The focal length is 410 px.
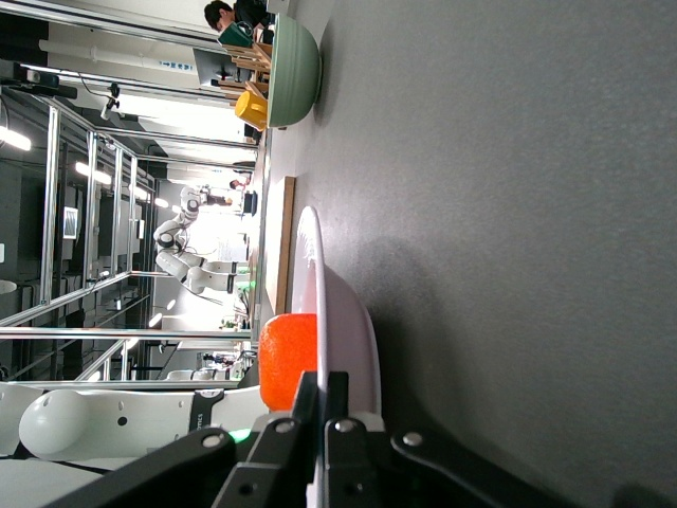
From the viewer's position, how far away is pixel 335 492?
8.4 cm

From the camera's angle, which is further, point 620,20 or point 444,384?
point 444,384

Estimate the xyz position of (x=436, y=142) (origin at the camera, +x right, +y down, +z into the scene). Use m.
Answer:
(0.040, -0.048, 0.174)

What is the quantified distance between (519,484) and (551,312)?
41mm

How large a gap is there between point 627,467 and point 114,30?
164.2cm

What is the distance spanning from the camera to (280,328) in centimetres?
23.3

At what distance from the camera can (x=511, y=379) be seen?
0.383 ft

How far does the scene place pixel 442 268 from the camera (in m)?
0.161

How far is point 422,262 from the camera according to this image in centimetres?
18.0

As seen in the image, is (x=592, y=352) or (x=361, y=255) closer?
(x=592, y=352)

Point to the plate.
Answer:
(339, 319)

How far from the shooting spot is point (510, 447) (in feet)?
0.377

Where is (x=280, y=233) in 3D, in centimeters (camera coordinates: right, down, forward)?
(-10.0, -3.6, 67.6)

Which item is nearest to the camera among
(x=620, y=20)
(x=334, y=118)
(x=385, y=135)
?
(x=620, y=20)

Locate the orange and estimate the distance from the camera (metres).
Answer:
(288, 357), 0.220 metres

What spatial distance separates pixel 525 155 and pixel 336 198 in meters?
0.241

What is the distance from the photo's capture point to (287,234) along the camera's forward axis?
2.205 ft

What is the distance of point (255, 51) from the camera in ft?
3.455

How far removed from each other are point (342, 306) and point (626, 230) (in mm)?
123
